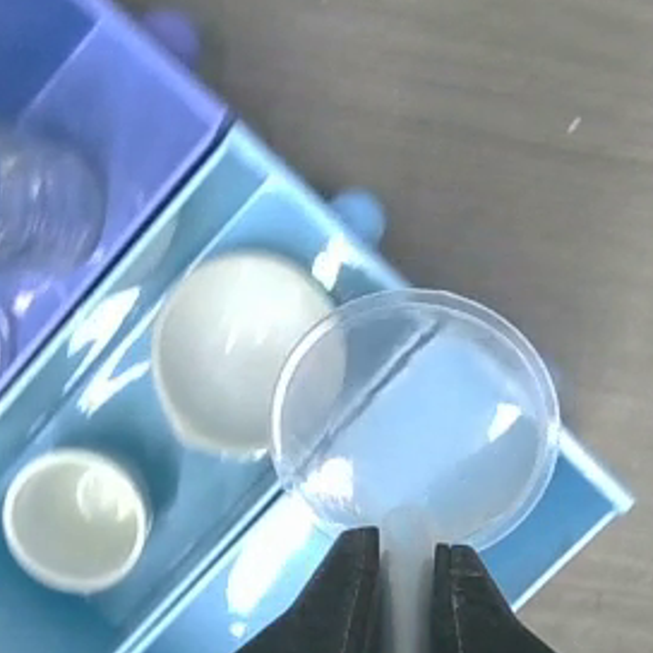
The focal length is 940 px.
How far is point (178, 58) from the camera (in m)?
0.302
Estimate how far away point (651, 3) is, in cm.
31.2
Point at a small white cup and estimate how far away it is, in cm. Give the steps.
Location: (75, 507)
Edge pixels: (11, 488), (140, 552)
Span in the image = sqrt((140 - 11)^2 + (552 - 488)^2) = 144 px
True span ≈ 4.5 cm
Distance = focal length * true span / span in the image = 940 * 4.5 / 144 = 29.4 cm
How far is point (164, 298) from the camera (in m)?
0.321
